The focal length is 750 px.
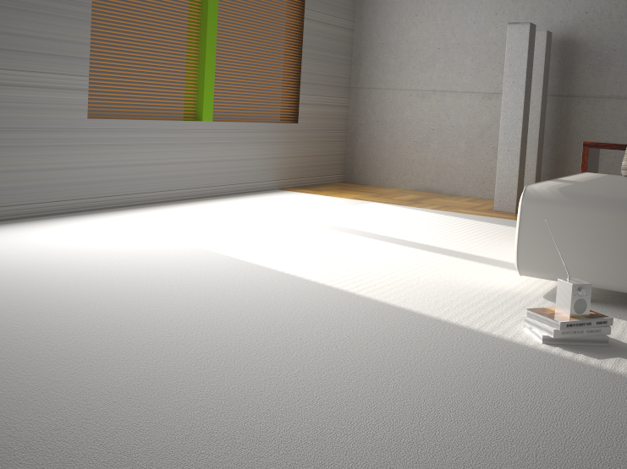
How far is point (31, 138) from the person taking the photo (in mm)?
4826

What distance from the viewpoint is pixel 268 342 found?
2690 mm

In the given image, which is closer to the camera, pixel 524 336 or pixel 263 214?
pixel 524 336

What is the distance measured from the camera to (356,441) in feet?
6.42

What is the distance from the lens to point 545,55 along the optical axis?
6943 millimetres

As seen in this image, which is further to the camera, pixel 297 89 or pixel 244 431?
pixel 297 89

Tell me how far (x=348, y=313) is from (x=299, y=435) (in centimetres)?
119

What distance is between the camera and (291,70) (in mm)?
7745

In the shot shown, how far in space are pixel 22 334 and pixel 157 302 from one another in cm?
62

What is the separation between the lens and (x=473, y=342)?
2839mm

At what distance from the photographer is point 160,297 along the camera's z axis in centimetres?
320

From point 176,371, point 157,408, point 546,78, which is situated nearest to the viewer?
point 157,408

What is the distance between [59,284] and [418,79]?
5540 mm

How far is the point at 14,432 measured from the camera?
74.3 inches

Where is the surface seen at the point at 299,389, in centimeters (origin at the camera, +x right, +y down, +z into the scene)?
(-4, 46, 228)

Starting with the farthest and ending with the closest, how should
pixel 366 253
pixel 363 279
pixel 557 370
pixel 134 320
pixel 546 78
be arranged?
pixel 546 78, pixel 366 253, pixel 363 279, pixel 134 320, pixel 557 370

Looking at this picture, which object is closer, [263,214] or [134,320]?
[134,320]

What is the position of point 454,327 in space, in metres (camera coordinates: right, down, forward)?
(0.56, 0.36, 3.02)

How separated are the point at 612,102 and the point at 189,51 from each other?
3.98m

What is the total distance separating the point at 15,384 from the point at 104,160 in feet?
11.3

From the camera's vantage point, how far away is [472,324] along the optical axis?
3071 mm

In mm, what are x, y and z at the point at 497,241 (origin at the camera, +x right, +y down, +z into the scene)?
(1257, 42, 5141)

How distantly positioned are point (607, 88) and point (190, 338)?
5694mm
